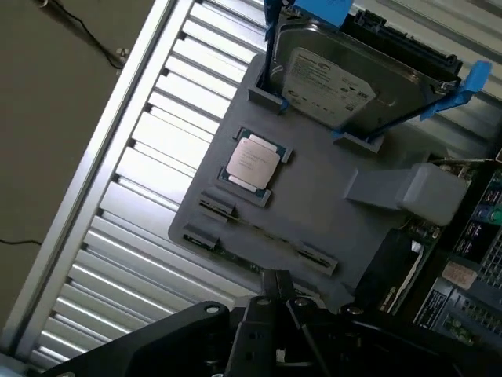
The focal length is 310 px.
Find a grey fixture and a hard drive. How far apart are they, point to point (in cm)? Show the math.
Grey fixture: at (329, 196), depth ≈ 30.7 cm
Hard drive: at (345, 78), depth ≈ 19.2 cm
Difference across the image ≈ 7.8 cm
Depth difference = 30.7 - 19.2 = 11.5 cm
Distance = sqrt(difference across the image^2 + depth difference^2) = sqrt(7.8^2 + 11.5^2) = 13.9 cm
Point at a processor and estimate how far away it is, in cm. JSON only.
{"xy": [252, 162], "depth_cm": 29.3}
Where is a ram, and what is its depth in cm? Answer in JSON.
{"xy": [267, 233], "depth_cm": 30.8}
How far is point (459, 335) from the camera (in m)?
0.268
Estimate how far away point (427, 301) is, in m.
0.297
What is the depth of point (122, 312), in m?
0.324
